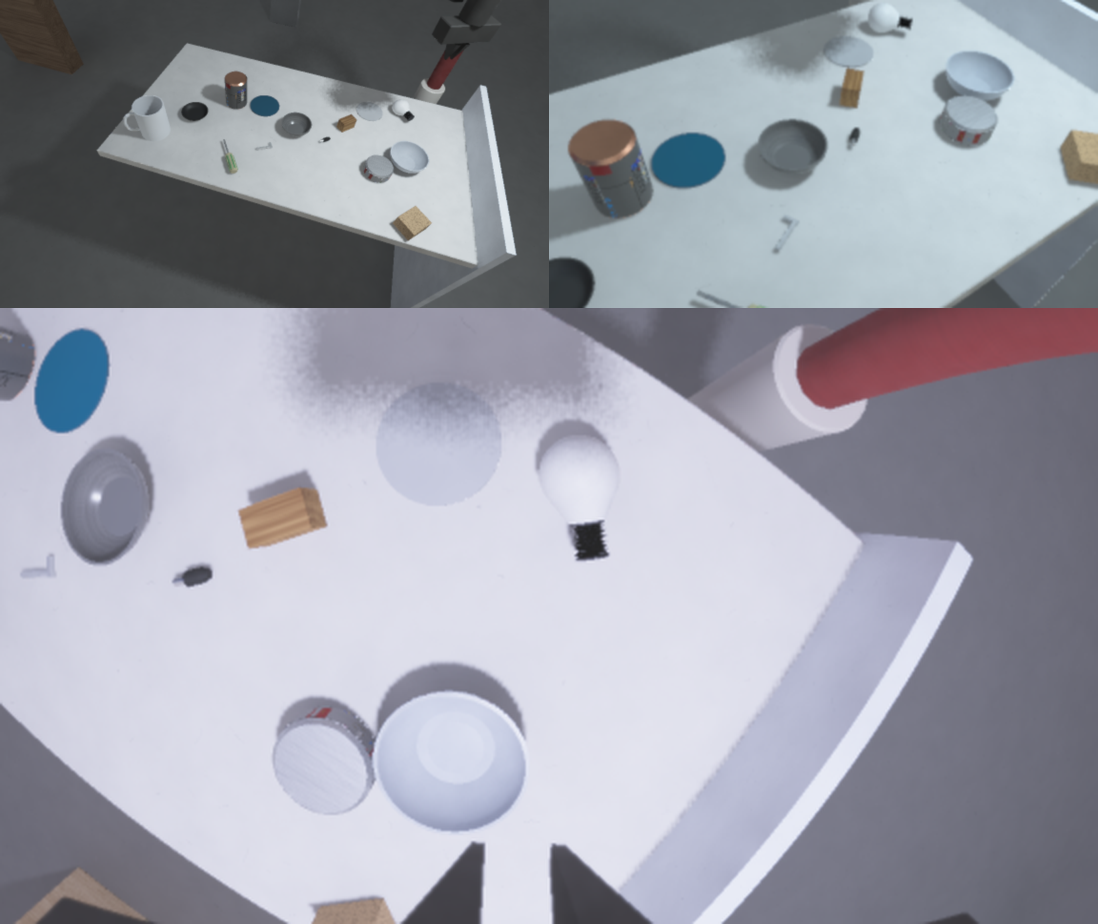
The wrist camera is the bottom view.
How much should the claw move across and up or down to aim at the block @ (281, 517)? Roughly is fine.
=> Left by 16 cm, up by 8 cm
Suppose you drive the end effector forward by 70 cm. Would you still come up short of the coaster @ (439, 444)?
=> Nope
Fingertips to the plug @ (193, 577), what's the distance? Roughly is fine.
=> 40 cm
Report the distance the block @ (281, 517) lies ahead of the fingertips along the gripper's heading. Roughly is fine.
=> 28 cm
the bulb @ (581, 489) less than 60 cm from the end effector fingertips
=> Yep
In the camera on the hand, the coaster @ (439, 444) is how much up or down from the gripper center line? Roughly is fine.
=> Up by 13 cm
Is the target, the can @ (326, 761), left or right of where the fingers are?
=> Left
